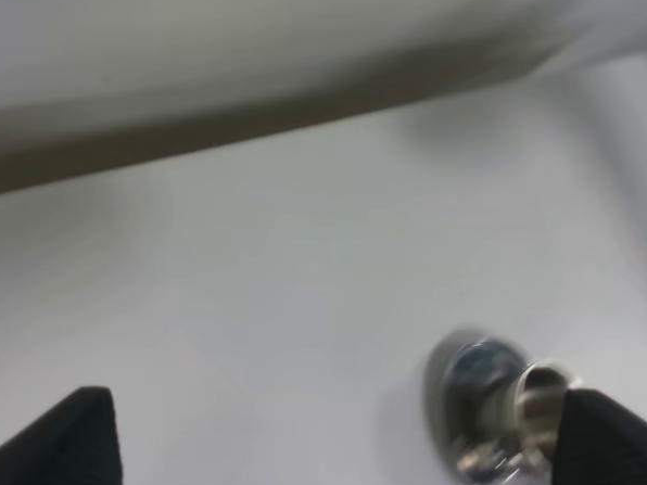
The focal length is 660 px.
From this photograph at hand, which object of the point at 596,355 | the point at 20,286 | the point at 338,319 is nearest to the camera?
the point at 20,286

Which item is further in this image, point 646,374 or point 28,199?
point 646,374

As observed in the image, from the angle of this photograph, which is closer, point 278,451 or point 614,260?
point 278,451

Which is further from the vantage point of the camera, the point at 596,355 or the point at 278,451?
the point at 596,355

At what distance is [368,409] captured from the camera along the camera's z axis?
35.8 cm

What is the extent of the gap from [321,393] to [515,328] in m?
0.17

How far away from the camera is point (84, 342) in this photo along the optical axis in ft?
0.93

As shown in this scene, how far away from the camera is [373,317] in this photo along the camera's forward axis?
384 mm

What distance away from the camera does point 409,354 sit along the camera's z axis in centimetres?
38.9

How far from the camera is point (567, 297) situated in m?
0.50

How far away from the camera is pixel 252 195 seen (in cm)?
36.5

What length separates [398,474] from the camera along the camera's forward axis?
0.35 metres

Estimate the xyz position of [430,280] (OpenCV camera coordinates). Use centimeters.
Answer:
(6.8, 2.4, 42.1)

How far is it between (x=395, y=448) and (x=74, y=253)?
0.20m

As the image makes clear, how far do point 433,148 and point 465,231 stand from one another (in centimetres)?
6.4

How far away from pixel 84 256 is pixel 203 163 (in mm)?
86

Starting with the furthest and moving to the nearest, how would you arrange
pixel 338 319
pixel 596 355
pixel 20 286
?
pixel 596 355
pixel 338 319
pixel 20 286

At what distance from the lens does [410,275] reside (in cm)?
41.3

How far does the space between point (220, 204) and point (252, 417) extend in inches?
4.40

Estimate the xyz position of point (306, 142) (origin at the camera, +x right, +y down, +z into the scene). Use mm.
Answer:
(-10, -61, 403)

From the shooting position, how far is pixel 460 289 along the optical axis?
1.426 ft

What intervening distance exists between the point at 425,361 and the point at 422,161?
5.68 inches

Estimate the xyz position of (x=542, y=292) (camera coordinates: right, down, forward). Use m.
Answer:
(0.160, 0.037, 0.484)
